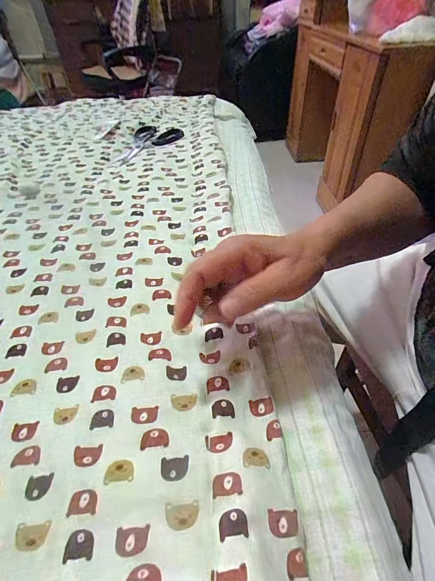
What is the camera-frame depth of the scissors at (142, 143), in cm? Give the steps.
Edges: (109, 164), (183, 131)
Physical span across the view ≈ 16.1 cm
Apparent span = √((183 - 109)² + (164 - 131)²) = 81 px
Focal length ≈ 310 px
Depth = focal length · physical span / apparent span = 310 · 16.1 / 81 = 61.6 cm
